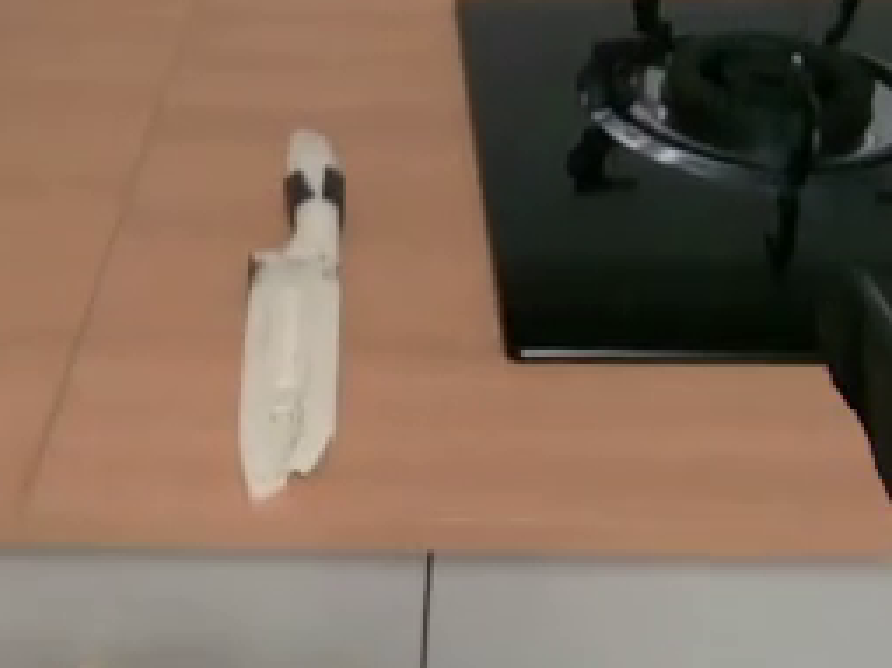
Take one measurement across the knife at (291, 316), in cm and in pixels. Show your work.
True size ≈ 4.3 cm
Endpoints: (246, 314), (340, 319)
Size in pixels = √((340 - 246)² + (319 - 314)²) = 94 px
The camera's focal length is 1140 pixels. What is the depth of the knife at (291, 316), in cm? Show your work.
Depth = focal length · true size / size in pixels = 1140 · 4.3 / 94 = 52.1 cm
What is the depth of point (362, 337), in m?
0.516
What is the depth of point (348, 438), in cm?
46.7
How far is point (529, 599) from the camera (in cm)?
47.6
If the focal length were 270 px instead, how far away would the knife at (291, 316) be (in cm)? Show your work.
Depth = focal length · true size / size in pixels = 270 · 4.3 / 94 = 12.4 cm
